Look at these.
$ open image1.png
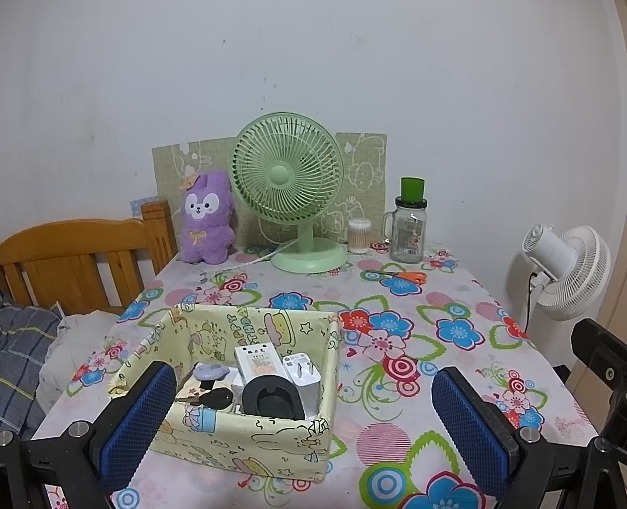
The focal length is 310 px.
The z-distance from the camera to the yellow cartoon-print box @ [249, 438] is 20.0 centimeters.
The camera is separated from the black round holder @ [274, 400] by 26.0 centimeters.
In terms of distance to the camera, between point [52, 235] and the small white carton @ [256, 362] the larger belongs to point [52, 235].
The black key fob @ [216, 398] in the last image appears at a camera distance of 30.6 centimeters.
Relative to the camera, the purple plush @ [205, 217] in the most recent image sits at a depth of 68.5 centimeters.
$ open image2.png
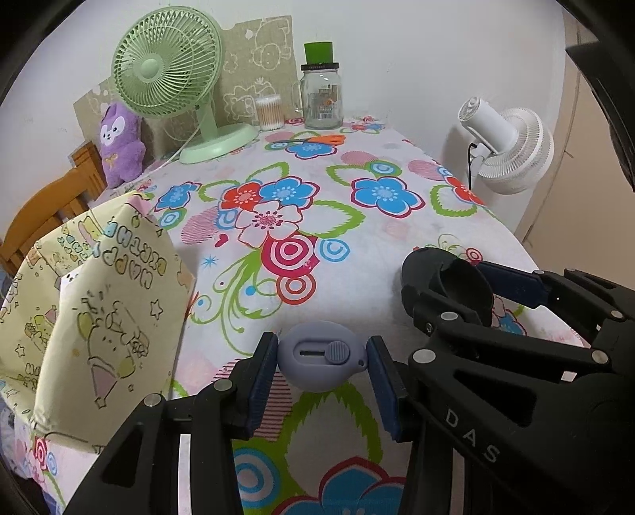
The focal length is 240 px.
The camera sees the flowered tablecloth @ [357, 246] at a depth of 20.7 centimeters.
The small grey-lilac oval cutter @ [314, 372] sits 11.0 centimeters from the camera.
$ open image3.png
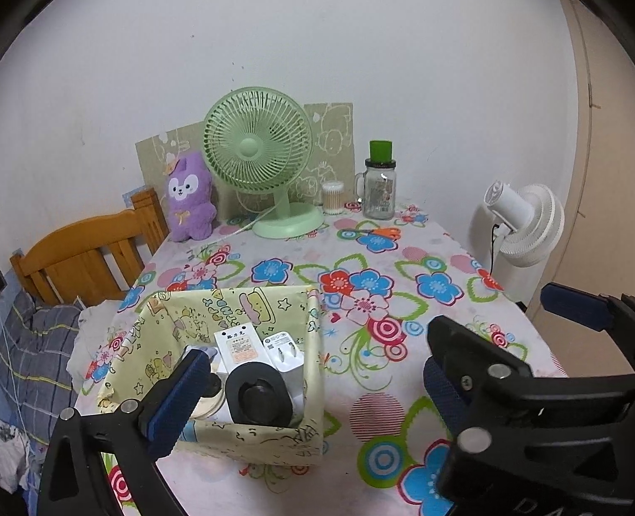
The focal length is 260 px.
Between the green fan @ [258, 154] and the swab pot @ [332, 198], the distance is 26.1 centimeters.
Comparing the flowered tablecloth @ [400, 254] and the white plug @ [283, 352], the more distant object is the flowered tablecloth.
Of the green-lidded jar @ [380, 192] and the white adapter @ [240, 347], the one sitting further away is the green-lidded jar.
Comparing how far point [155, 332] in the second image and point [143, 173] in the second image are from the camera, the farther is point [143, 173] in the second image.
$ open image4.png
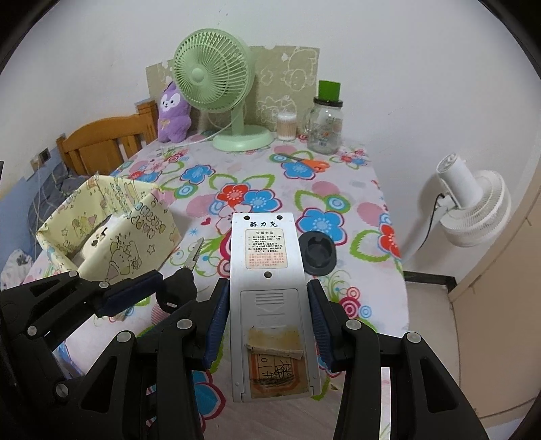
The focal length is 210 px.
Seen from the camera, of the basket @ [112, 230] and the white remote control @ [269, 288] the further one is the basket.
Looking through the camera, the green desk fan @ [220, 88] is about 35.6 centimeters away.
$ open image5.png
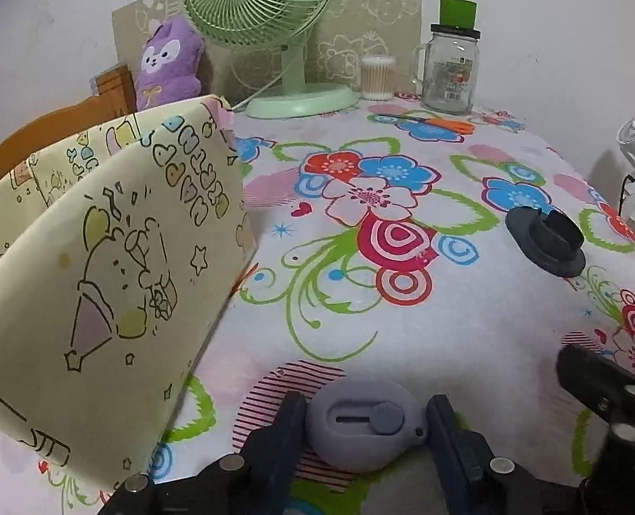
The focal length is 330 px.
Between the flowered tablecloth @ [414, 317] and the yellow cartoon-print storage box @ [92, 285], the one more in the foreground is the yellow cartoon-print storage box.
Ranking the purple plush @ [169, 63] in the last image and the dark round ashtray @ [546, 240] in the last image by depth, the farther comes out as the purple plush.
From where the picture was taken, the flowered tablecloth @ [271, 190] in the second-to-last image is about 38.1 centimeters away.
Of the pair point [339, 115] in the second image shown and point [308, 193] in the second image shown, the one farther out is point [339, 115] in the second image shown.
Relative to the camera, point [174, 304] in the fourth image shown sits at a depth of 13.1 centimeters.
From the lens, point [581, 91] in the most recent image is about 46.3 centimeters away.
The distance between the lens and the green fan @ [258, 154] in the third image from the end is 42.9 centimeters.
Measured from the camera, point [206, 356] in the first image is 36.9 centimeters away.
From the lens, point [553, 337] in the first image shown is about 101.3 centimeters away.
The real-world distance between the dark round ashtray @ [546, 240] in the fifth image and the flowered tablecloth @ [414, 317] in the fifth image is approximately 11.3 centimeters.
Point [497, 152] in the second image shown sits 46.6 centimeters from the camera.
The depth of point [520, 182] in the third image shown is 74.8 centimeters.
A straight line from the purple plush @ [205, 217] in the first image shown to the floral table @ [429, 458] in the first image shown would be 64.5 centimeters long.
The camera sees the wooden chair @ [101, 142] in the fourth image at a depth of 70.7 centimeters.
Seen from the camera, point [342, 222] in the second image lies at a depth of 22.9 centimeters.
